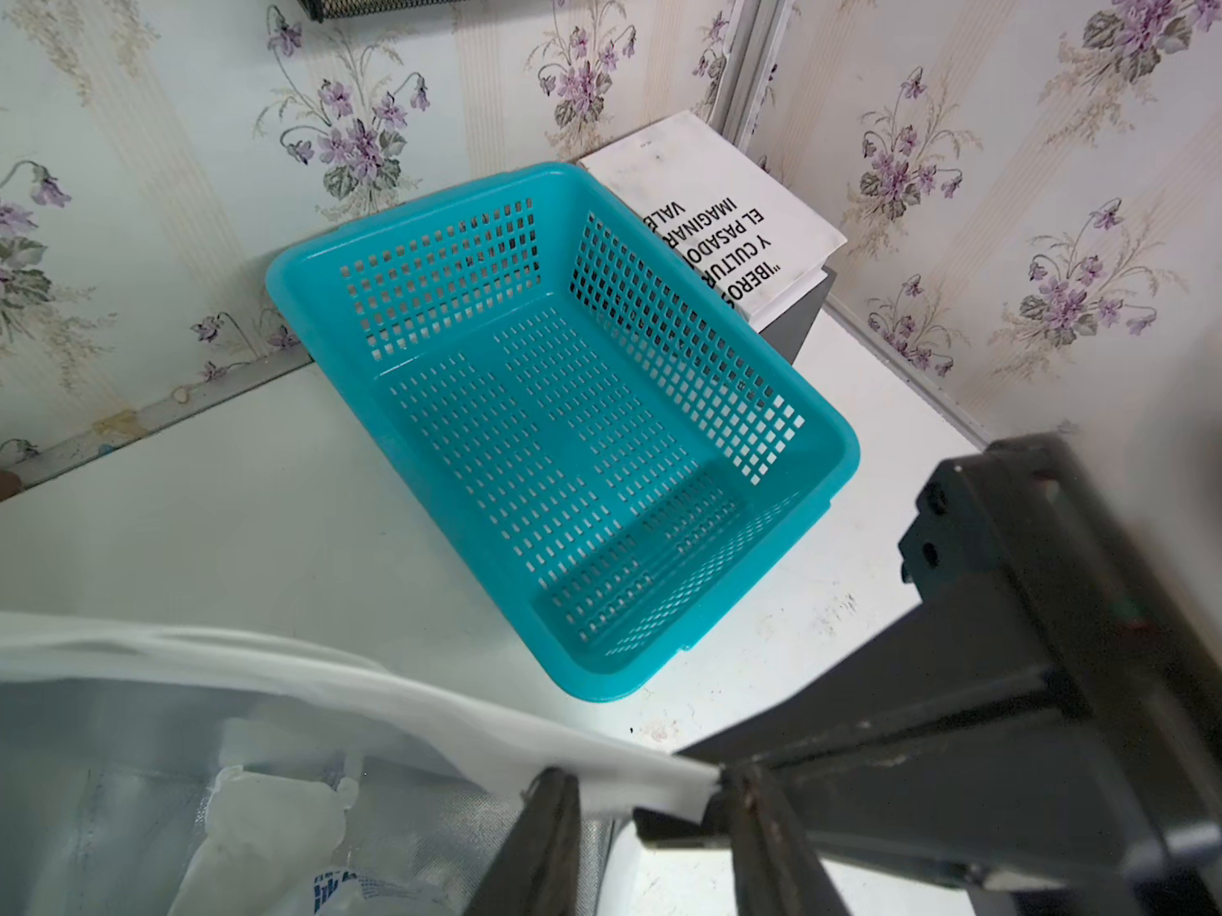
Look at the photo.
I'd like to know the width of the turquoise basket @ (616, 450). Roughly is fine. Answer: 14 inches
